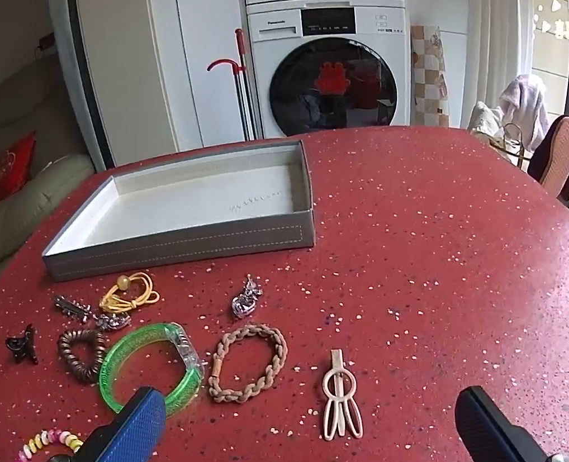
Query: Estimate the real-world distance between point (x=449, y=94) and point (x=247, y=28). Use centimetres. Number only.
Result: 91.2
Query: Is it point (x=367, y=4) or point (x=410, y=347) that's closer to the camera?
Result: point (x=410, y=347)
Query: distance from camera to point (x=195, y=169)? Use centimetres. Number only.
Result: 48.5
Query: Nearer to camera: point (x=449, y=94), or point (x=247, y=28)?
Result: point (x=247, y=28)
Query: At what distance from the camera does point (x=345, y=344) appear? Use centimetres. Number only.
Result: 21.1
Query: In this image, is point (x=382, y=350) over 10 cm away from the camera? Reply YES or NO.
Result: YES.
